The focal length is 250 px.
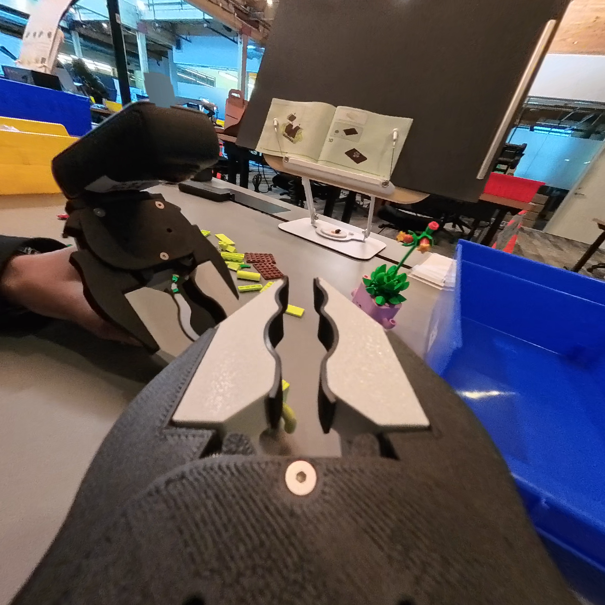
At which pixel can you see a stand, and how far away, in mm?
(340, 171), 436 mm

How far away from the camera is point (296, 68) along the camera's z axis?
0.477m

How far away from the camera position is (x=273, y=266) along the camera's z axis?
1.311ft

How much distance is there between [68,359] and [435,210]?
2580mm

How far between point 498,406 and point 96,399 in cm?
33.9

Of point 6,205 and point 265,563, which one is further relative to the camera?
point 6,205

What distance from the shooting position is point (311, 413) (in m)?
0.200

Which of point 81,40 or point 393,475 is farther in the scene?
point 81,40

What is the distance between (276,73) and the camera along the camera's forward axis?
493 mm

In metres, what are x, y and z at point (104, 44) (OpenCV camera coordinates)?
(-3.790, -4.928, 4.850)

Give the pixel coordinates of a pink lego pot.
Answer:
[374, 307]

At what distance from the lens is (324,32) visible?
1.493 feet

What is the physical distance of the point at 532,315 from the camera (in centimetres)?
33.3

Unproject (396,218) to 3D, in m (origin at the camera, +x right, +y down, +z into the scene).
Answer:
(0.762, -0.683, 2.064)

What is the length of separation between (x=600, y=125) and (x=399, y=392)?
8.035 meters

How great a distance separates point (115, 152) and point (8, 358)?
0.188 m

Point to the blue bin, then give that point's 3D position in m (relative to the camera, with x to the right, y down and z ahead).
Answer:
(523, 376), at (0.248, 0.083, 0.284)

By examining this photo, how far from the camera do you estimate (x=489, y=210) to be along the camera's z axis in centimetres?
151.2

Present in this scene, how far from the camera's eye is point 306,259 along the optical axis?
1.493 feet

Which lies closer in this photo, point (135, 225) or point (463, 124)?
point (135, 225)
